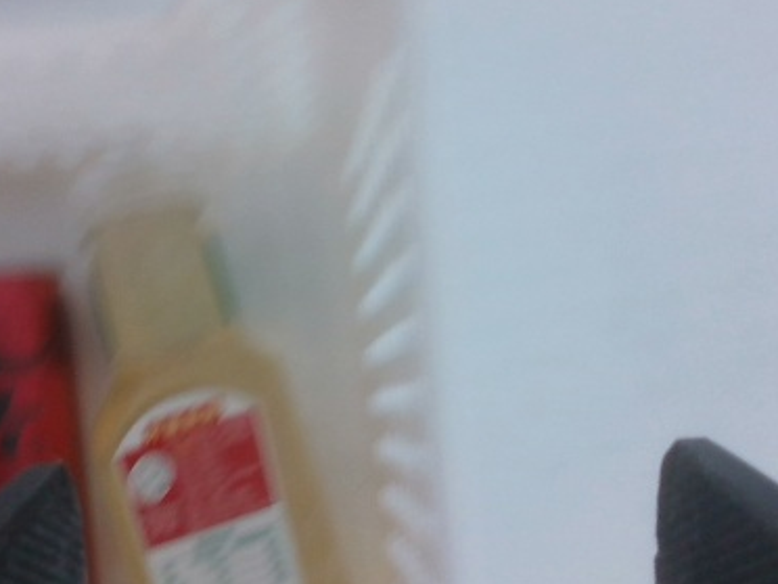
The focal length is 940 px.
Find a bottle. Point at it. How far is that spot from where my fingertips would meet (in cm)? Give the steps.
Where the fingertips would meet: pixel (385, 514), depth: about 11.9 cm
Bottle: pixel (199, 453), depth: about 26.1 cm
Ahead = object depth - fingertip depth = 26.1 - 11.9 = 14.2 cm
Right of the fingertips: about -4.7 cm
Down from the fingertips: about 1.7 cm
Distance = sqrt(ahead^2 + right^2 + down^2) = sqrt(14.2^2 + (-4.7)^2 + 1.7^2) = 15.1 cm
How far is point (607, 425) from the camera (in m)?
0.341
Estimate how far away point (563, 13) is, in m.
0.361
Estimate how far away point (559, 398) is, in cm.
34.2
